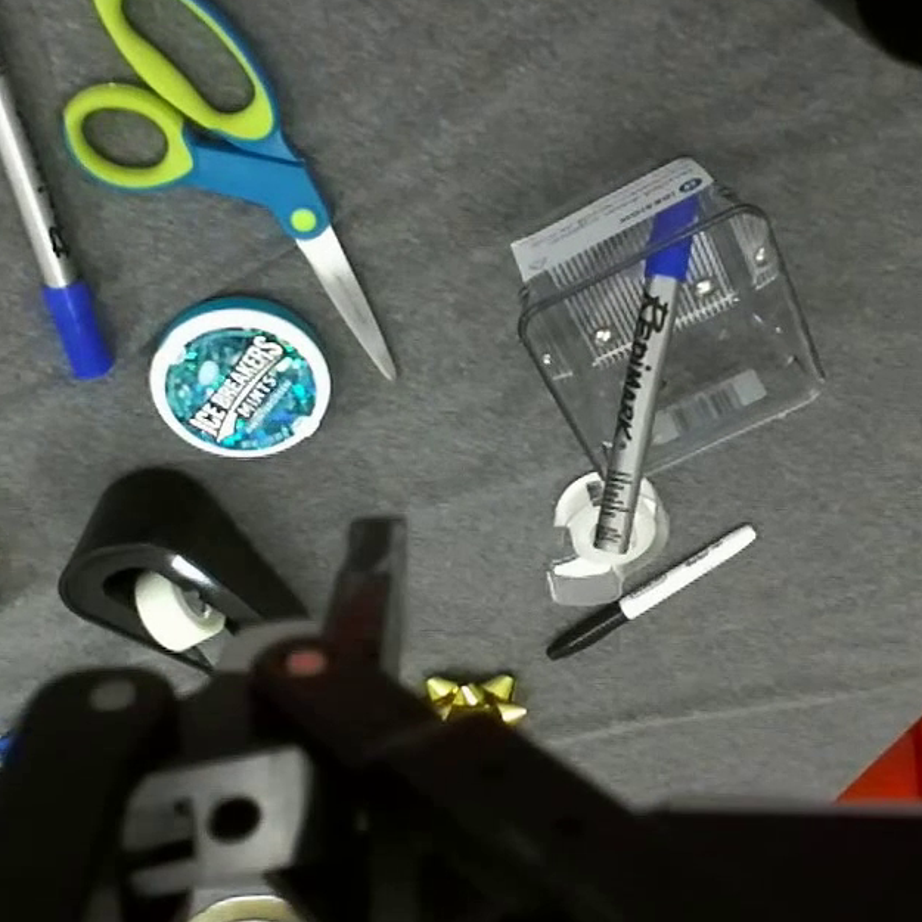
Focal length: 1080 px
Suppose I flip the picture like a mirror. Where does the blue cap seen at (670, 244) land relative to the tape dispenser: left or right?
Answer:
left
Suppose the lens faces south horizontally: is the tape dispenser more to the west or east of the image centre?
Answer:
east
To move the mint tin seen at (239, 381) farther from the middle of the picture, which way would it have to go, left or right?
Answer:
left
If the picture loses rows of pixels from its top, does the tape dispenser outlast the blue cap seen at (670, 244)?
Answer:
yes
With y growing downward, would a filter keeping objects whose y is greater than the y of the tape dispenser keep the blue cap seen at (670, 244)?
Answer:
no
